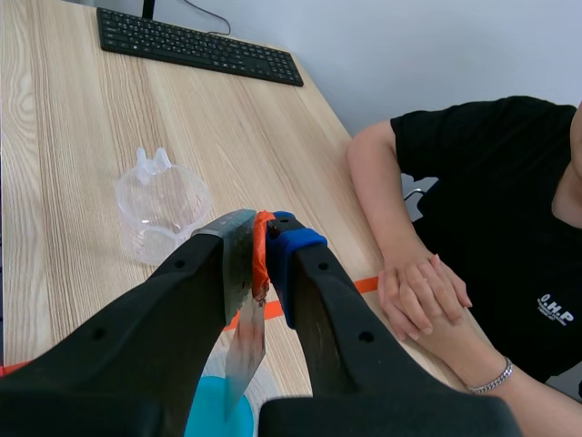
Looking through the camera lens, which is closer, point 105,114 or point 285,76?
point 105,114

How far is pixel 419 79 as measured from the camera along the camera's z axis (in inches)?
32.48

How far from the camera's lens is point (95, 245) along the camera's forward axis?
39.1cm

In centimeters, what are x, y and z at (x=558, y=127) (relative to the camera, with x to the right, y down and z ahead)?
(39.2, -13.2, 52.5)

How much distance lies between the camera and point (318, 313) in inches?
3.13

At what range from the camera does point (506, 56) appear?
72.9 cm

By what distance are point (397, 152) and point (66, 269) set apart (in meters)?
0.534

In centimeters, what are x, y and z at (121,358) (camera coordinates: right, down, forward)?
(-3.0, 2.4, 6.0)

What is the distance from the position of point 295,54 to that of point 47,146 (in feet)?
2.099

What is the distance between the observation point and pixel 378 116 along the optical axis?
3.009ft

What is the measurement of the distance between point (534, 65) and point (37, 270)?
35.61 inches

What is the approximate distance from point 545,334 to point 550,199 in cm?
21.5

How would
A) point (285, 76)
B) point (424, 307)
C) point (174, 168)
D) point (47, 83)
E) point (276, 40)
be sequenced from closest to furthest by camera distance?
point (174, 168), point (424, 307), point (47, 83), point (285, 76), point (276, 40)

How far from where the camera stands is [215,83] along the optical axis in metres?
0.686

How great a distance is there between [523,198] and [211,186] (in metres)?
0.475

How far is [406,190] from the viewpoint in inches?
36.72

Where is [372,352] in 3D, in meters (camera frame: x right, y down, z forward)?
(0.013, 0.024, 0.063)

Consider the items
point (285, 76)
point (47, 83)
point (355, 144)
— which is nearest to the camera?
point (47, 83)

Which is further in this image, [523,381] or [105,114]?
[105,114]

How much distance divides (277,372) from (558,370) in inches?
19.81

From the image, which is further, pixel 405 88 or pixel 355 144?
pixel 405 88

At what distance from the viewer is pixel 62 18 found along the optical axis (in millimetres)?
613

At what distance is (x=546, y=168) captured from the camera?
0.525 meters
